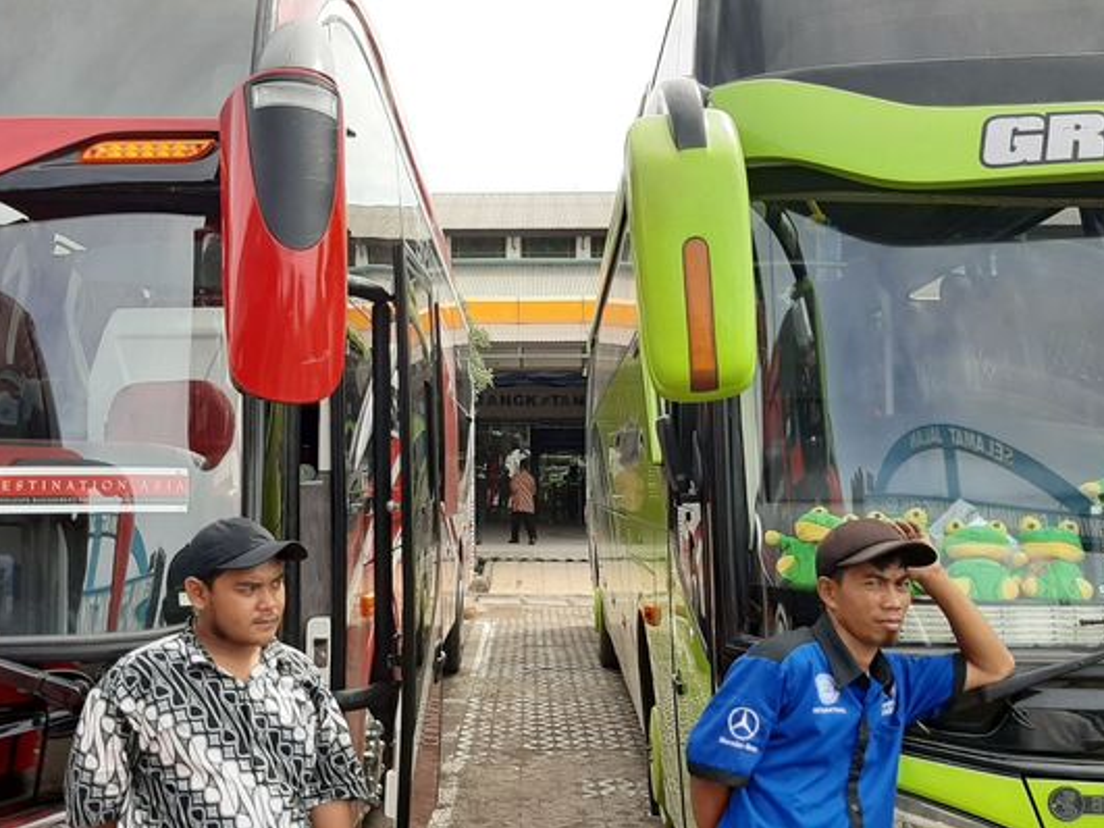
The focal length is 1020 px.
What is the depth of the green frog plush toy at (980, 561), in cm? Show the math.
Edges: (980, 519), (980, 603)
True size: about 20.5 cm
Size in pixels = 603 - 519 = 84 px
Distance from the camera = focal length * true size / size in pixels = 1020 * 20.5 / 84 = 248.9 cm
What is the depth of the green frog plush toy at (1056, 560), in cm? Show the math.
Edges: (1062, 519), (1062, 604)
True size: about 20.7 cm
Size in pixels = 604 - 519 = 85 px
Distance from the camera = focal length * true size / size in pixels = 1020 * 20.7 / 85 = 248.4 cm
